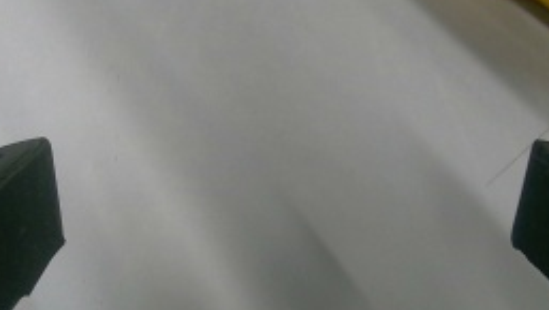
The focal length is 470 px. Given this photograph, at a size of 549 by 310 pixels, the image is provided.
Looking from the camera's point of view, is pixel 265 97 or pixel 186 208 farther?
pixel 265 97

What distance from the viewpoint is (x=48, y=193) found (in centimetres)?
8.3

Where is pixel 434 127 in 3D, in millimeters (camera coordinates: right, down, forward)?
(54, -9, 160)

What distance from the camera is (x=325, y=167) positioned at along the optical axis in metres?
0.149

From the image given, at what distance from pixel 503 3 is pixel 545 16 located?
1.7 centimetres

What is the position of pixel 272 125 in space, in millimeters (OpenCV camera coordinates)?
(-1, -10, 153)

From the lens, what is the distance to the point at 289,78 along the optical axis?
0.532ft

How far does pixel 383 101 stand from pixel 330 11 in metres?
0.043

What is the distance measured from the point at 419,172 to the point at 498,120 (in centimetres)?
3.7

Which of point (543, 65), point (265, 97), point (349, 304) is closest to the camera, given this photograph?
point (349, 304)

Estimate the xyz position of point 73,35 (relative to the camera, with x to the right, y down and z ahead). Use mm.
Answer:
(-71, -42, 159)

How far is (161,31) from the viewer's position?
6.48 inches

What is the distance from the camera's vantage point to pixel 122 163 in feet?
0.462

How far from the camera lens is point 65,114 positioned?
0.477 feet

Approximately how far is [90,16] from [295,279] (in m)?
0.117

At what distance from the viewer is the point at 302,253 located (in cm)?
13.6

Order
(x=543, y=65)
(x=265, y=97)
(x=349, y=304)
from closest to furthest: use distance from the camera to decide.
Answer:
(x=349, y=304)
(x=265, y=97)
(x=543, y=65)

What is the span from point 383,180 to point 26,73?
4.83 inches

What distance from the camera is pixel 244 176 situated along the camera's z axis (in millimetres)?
144

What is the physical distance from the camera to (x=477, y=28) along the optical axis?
18.2 cm

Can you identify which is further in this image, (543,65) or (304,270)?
(543,65)
